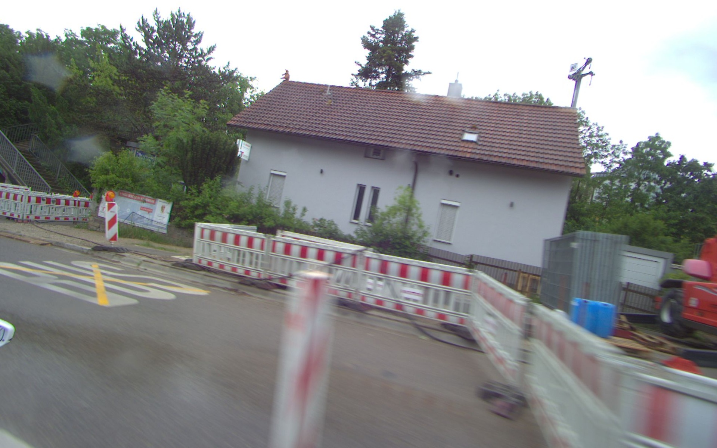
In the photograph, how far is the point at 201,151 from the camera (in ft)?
46.5

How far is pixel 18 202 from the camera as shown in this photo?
14.0 meters

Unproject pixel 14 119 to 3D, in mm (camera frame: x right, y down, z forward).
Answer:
(-20967, -6710, 22364)

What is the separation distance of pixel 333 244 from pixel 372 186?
120 inches

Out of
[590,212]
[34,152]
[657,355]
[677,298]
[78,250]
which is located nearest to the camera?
[657,355]

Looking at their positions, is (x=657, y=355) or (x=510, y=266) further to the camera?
(x=510, y=266)

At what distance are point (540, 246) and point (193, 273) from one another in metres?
10.9

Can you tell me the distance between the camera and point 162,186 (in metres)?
14.1

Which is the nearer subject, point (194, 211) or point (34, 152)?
point (194, 211)

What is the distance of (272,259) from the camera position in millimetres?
8729

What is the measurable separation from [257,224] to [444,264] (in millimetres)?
6733

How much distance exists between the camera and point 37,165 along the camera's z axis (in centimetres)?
2049

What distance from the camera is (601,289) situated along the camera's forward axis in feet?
25.1

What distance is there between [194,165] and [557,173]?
12.8 m

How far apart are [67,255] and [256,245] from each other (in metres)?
5.19

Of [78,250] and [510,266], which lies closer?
[78,250]

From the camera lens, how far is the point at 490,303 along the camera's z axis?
541cm

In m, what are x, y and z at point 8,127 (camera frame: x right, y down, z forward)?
(-21.29, -6.19, 22.30)

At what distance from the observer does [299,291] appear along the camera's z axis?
7829 mm

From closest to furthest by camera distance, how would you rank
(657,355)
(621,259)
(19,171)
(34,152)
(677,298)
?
(657,355), (621,259), (677,298), (19,171), (34,152)

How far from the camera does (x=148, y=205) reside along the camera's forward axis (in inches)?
561

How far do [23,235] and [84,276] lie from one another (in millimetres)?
5838

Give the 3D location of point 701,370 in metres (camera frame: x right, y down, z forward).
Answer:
(5.28, 2.03, 5.71)
